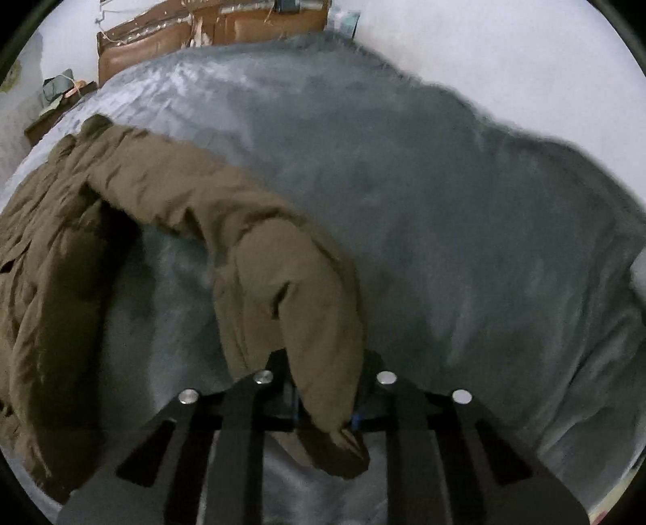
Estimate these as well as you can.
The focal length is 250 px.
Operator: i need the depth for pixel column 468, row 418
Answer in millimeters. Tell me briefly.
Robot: Estimated at 55 millimetres.
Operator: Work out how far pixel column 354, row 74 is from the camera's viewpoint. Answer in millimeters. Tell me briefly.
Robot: The depth is 640 millimetres.
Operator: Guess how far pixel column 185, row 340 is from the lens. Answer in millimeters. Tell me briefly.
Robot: 173 millimetres.
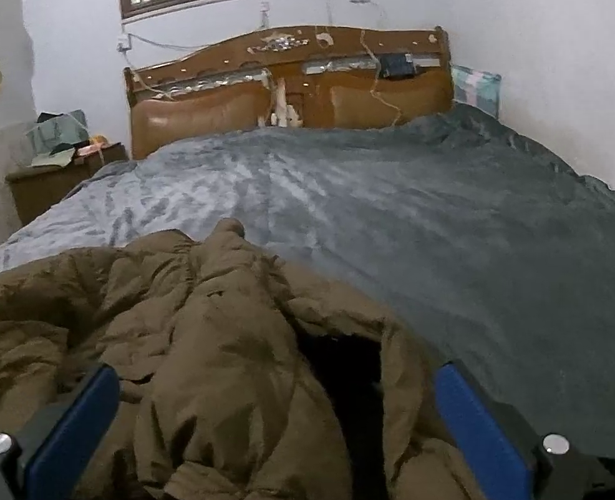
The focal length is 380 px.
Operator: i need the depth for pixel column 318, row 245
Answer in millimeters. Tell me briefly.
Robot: Estimated at 733 millimetres.
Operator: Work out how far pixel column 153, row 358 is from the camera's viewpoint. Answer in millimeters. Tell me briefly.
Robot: The depth is 404 millimetres.
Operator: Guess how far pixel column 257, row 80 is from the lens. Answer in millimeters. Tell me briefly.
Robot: 1928 millimetres.
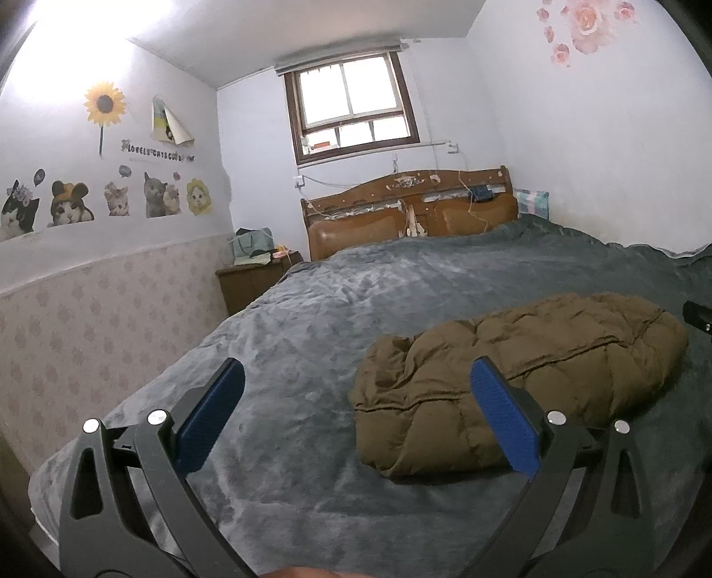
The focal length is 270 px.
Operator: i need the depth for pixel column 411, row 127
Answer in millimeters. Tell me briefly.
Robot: Estimated at 2095 millimetres.
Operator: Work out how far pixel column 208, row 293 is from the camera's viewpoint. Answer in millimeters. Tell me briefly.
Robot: The depth is 1994 millimetres.
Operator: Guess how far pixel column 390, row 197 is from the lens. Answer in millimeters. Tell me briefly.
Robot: 2196 millimetres.
